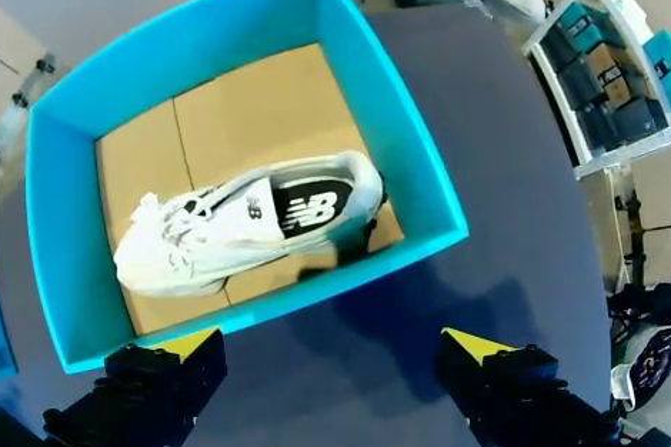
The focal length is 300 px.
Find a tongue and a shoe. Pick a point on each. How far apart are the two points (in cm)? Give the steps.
Tongue: at (247, 216), depth ≈ 23.1 cm
Shoe: at (180, 247), depth ≈ 23.8 cm
Offset in the image plane ≈ 7.1 cm
Depth offset = 23.8 - 23.1 = 0.7 cm
Total distance = √(offset in the image plane² + depth offset²) = √(7.1² + 0.7²) = 7.1 cm
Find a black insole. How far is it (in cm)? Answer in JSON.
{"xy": [310, 204], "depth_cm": 28.4}
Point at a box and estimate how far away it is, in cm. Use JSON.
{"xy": [263, 16], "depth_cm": 27.3}
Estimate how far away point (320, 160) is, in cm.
24.8
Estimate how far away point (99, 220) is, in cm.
30.7
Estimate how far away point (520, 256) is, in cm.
33.9
